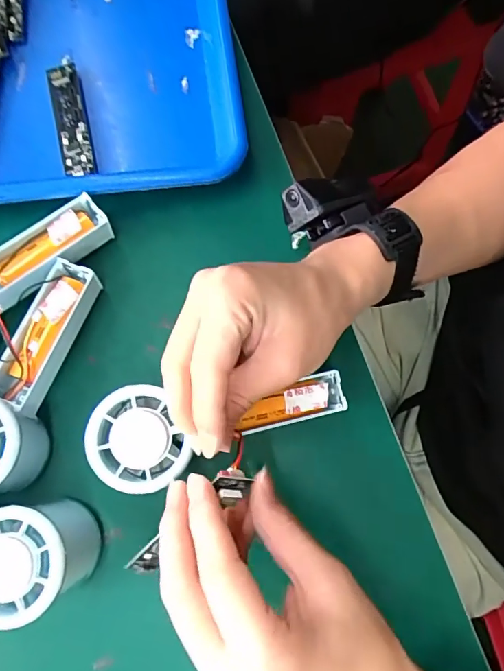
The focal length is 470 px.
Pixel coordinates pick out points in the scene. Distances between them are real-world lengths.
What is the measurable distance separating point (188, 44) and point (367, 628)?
15.85 inches

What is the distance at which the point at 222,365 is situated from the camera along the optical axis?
0.219 metres

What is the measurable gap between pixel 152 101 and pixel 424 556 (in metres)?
0.381

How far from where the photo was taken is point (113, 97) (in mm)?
355

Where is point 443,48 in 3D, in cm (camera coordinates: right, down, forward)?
(26.1, -39.3, 63.6)

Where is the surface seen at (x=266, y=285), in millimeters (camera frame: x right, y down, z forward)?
(7, -24, 228)

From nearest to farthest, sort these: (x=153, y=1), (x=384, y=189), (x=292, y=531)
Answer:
1. (x=292, y=531)
2. (x=153, y=1)
3. (x=384, y=189)

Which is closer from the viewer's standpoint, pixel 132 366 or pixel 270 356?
pixel 270 356

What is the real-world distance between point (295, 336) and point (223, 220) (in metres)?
0.138

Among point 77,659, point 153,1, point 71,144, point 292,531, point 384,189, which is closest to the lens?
point 292,531

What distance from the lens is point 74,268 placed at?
301mm

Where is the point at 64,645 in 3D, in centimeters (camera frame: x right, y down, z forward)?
(-11.4, 18.9, 28.3)

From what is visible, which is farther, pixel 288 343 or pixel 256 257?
pixel 256 257

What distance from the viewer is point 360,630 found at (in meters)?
0.200

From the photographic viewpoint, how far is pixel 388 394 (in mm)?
499

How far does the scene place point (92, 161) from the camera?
1.096 feet

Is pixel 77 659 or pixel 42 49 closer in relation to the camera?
pixel 77 659

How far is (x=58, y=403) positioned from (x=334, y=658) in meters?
0.221

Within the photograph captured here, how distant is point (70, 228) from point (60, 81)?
12.3 cm

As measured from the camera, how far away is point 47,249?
298mm

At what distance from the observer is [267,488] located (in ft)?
0.752

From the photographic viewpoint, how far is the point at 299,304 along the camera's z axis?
0.761ft

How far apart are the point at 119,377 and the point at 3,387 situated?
0.070 metres
